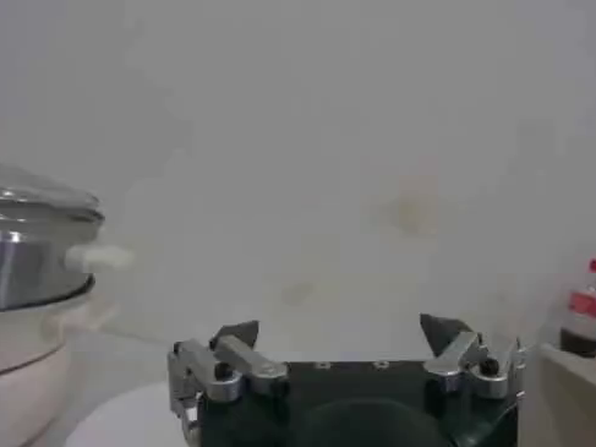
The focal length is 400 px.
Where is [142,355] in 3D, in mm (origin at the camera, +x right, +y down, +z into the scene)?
(-241, 205, 631)

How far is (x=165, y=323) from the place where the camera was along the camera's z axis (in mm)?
699

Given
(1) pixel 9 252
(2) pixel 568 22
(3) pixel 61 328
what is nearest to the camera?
(1) pixel 9 252

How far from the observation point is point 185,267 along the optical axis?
695 mm

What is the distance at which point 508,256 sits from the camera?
2.276ft

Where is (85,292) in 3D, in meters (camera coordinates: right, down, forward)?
(-0.208, 0.067, 0.401)

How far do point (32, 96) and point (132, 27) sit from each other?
20.1 cm

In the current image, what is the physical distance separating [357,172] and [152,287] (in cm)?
40.3

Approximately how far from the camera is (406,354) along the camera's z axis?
0.70 meters

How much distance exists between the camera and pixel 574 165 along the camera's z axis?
26.88 inches

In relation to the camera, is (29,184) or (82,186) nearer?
(29,184)

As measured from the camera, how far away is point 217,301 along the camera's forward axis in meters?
0.70

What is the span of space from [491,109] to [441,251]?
10.29 inches

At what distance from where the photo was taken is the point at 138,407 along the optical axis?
0.45 metres

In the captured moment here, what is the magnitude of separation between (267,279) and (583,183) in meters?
0.59

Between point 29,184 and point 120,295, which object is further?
point 120,295

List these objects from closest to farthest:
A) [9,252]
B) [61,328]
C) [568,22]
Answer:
[9,252] < [61,328] < [568,22]

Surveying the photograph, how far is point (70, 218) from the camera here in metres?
0.37

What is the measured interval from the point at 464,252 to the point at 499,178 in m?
0.15

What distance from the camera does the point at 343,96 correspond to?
0.67 meters

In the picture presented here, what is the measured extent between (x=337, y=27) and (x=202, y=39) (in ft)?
0.73

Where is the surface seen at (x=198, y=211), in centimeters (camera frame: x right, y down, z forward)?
(-16.7, -2.0, 68.9)

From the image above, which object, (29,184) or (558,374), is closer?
(29,184)
